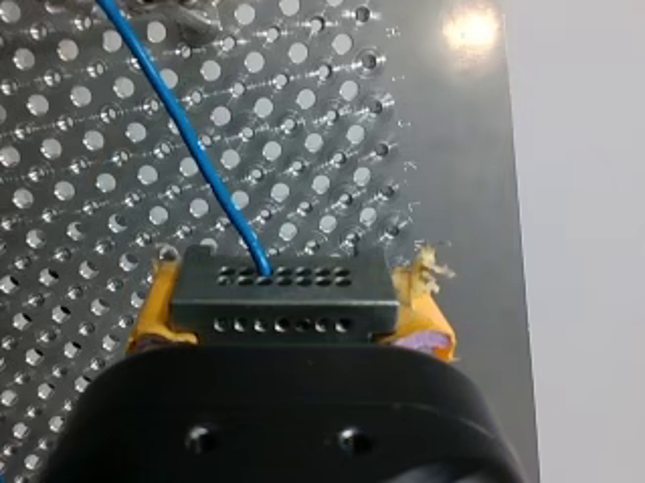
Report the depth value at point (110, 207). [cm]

It's 28.6 cm away.

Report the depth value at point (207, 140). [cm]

It's 28.2 cm away.

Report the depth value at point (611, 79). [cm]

It's 30.3 cm away.

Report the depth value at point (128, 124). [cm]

It's 27.7 cm away.

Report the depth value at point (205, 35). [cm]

It's 26.8 cm away.

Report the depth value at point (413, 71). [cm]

It's 28.2 cm away.

